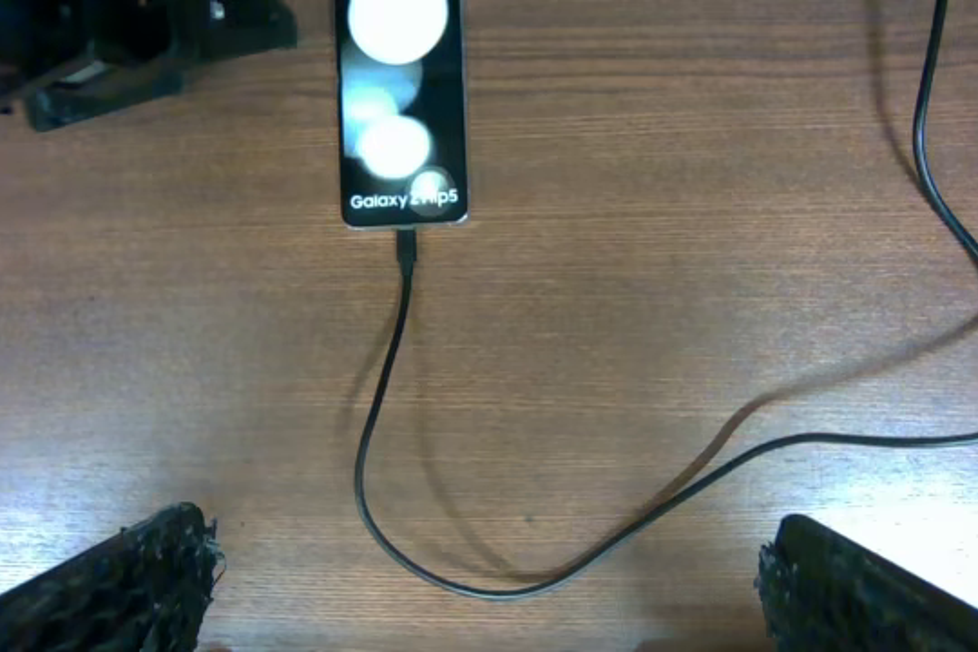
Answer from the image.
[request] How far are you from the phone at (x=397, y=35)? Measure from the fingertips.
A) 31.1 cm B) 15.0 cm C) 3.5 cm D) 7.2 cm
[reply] A) 31.1 cm
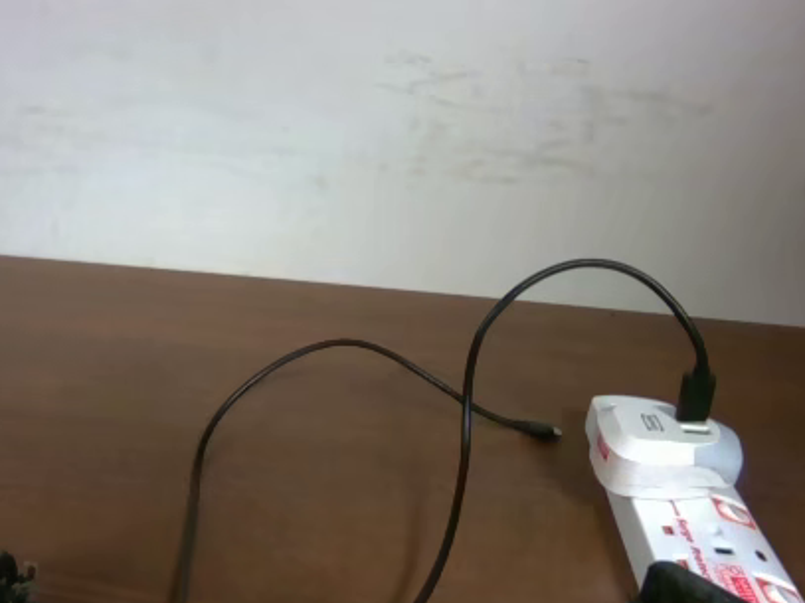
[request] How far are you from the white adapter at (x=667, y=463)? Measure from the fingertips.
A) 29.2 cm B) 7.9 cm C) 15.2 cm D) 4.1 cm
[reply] A) 29.2 cm
